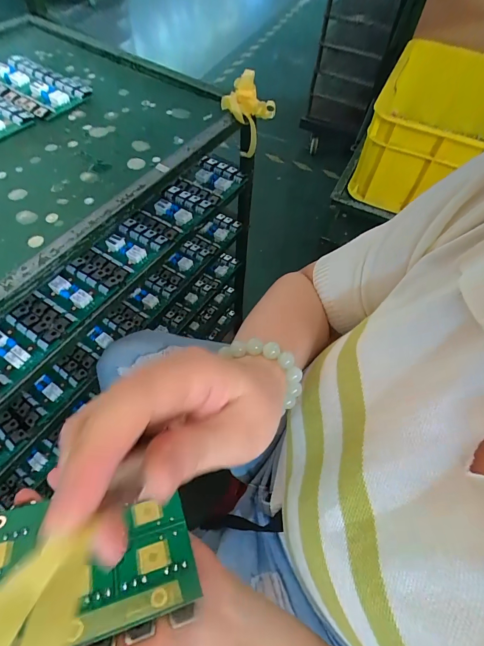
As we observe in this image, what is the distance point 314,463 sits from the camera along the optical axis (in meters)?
0.252

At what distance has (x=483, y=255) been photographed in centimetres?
20.0

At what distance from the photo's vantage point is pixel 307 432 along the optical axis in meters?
0.268

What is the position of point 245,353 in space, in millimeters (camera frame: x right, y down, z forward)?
(2, 21, 234)

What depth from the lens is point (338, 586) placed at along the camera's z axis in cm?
20.8

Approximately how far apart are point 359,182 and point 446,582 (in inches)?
31.08

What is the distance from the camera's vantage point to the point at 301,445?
10.69 inches

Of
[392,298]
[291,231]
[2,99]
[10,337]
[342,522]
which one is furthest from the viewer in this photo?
[291,231]

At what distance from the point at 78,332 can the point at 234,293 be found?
1.716ft

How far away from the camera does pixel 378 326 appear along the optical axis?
0.248 meters

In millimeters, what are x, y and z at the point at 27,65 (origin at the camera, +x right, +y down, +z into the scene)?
(-361, -434, 569)

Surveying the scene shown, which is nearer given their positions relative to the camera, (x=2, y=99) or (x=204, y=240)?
(x=2, y=99)

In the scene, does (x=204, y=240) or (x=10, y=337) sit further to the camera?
(x=204, y=240)

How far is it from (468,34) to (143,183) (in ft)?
3.171

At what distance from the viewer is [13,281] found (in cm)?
34.1

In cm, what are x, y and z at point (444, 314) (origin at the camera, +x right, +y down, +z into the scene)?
(12.6, -0.5, 21.0)

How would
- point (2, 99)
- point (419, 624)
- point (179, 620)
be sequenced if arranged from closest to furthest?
1. point (419, 624)
2. point (179, 620)
3. point (2, 99)

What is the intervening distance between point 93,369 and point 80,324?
117mm

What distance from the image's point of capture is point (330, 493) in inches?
8.93

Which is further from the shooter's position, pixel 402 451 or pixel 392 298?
pixel 392 298

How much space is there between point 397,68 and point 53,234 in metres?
0.844

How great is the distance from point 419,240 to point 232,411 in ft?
0.600

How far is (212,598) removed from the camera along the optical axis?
7.99 inches
